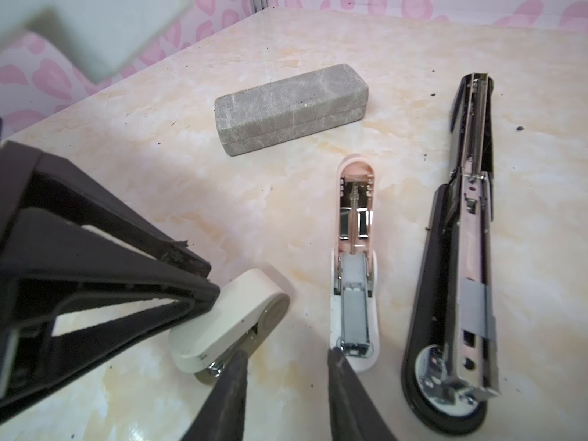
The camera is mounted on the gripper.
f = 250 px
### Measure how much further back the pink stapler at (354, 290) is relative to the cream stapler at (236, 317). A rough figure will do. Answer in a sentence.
The pink stapler at (354, 290) sits deeper in the scene than the cream stapler at (236, 317), by 2 centimetres.

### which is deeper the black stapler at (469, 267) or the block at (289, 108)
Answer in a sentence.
Of the black stapler at (469, 267) and the block at (289, 108), the camera is farther from the block.

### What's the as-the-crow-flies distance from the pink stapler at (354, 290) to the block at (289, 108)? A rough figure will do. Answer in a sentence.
The 3D distance between the pink stapler at (354, 290) and the block at (289, 108) comes to 18 centimetres.

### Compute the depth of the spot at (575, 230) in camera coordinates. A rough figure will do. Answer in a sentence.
The distance between the camera and the spot at (575, 230) comes out to 17 centimetres.

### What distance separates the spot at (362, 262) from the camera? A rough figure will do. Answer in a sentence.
The range from the camera to the spot at (362, 262) is 15 centimetres.

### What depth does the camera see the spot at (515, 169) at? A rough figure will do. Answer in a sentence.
The camera sees the spot at (515, 169) at a depth of 21 centimetres.

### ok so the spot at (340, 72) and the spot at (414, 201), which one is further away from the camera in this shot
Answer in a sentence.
Between the spot at (340, 72) and the spot at (414, 201), the greater distance from the camera belongs to the spot at (340, 72).

